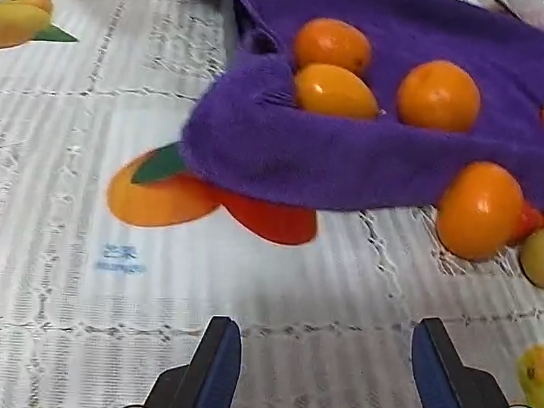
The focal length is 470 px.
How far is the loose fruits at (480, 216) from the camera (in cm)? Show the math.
Actual span ≈ 4.0 cm
Edge pixels: (453, 254), (511, 175)
Span in pixels = √((511 - 453)² + (254 - 175)²) = 98 px
Distance = focal length × actual span / span in pixels = 470 × 4.0 / 98 = 19.2 cm
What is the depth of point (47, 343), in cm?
11.5
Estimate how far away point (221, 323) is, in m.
0.107
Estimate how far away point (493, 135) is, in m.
0.271
